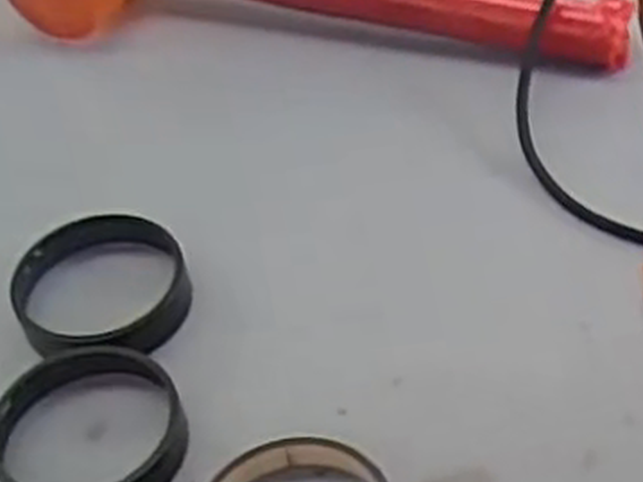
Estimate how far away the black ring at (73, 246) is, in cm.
45.9
